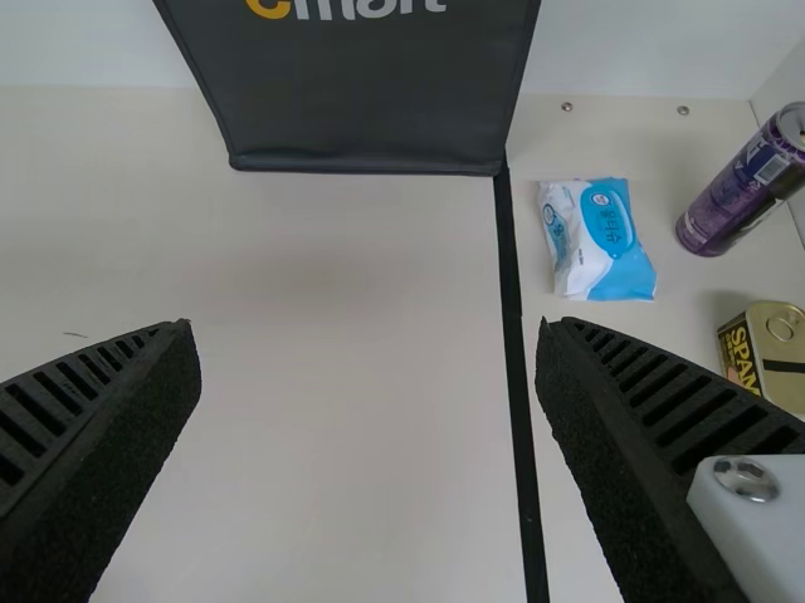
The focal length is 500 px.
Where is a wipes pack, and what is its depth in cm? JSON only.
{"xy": [601, 263], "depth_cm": 43.8}
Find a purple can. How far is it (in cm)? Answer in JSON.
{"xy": [764, 175], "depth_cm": 39.9}
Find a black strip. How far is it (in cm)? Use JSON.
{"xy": [505, 212], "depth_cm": 52.3}
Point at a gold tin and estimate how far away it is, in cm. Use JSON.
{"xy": [761, 344], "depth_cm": 41.2}
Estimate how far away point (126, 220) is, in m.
0.51
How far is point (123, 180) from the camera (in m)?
0.54
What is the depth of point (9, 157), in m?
0.55
